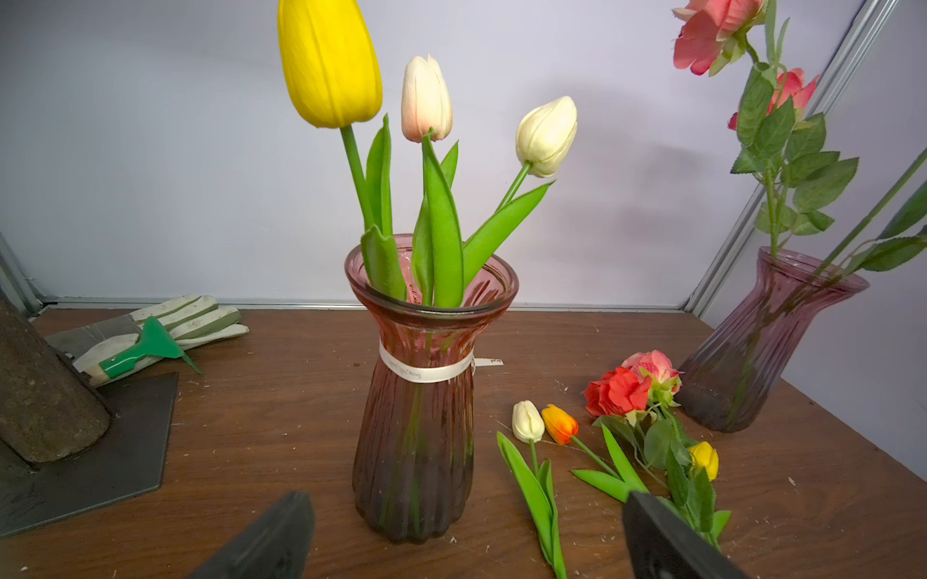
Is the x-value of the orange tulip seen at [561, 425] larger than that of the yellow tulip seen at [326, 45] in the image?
yes
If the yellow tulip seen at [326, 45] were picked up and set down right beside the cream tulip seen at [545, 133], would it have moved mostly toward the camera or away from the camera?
away from the camera
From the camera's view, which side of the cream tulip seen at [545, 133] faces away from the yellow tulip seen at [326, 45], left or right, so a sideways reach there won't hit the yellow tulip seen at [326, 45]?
right
